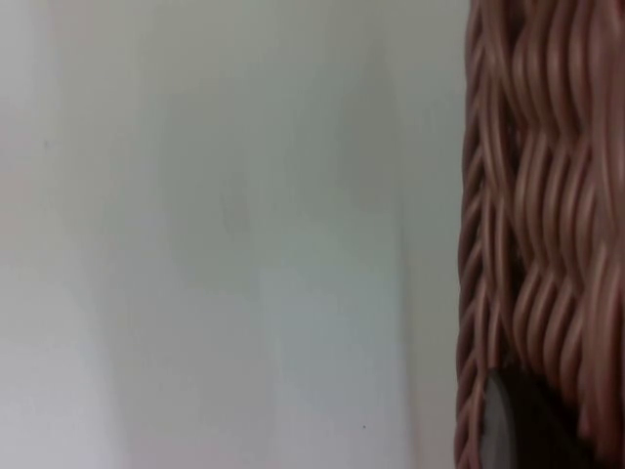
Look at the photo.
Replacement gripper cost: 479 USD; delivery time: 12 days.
> Could you work out the distance between the spot @ (537, 195) and the point at (231, 45)? A rough figure will do. Tell me briefly.
Just about 110 millimetres.
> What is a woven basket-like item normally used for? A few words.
Holding or storing things
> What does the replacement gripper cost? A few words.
479 USD
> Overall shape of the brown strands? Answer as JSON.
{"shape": "long, thin and curved"}
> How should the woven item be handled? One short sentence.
Grip it gently so the woven strands don't bend or snap.
